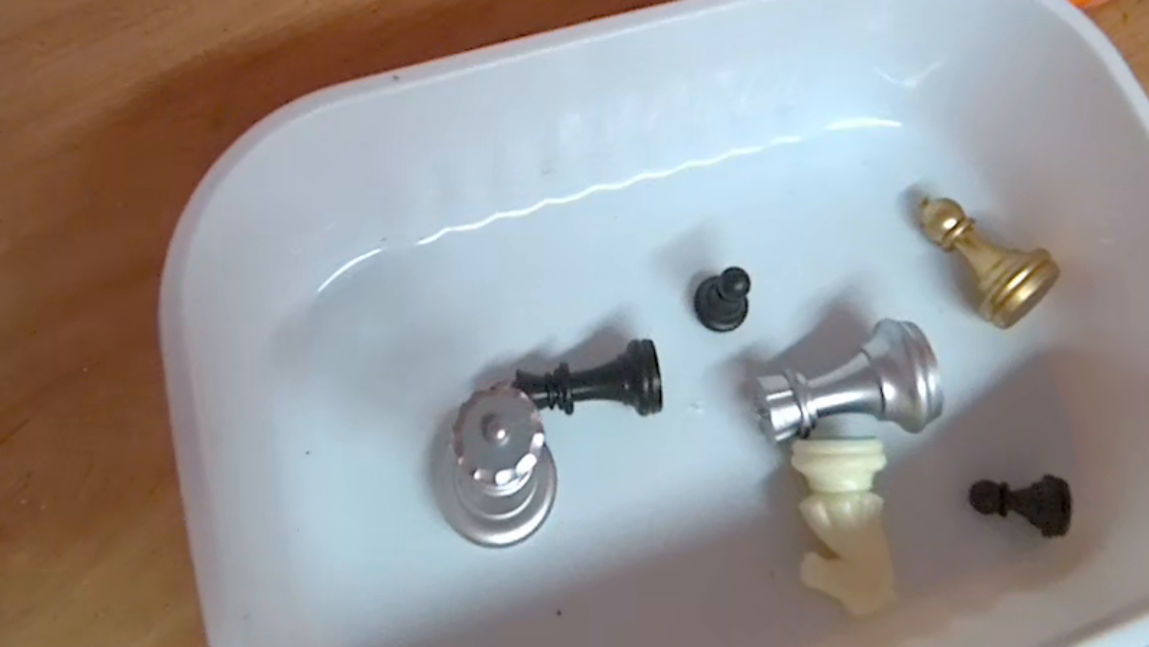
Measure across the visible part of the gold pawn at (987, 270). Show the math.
Real size ≈ 3.6 cm
Edges: (924, 235), (1040, 299)
Apparent size = √((1040 - 924)² + (299 - 235)²) = 132 px
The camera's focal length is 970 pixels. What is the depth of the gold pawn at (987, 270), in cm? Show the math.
Depth = focal length · real size / apparent size = 970 · 3.6 / 132 = 26.5 cm
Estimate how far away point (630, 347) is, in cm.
26.1
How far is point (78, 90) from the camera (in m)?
0.294
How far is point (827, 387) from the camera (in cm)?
26.0
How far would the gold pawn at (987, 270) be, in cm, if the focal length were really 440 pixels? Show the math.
Depth = focal length · real size / apparent size = 440 · 3.6 / 132 = 12.0 cm
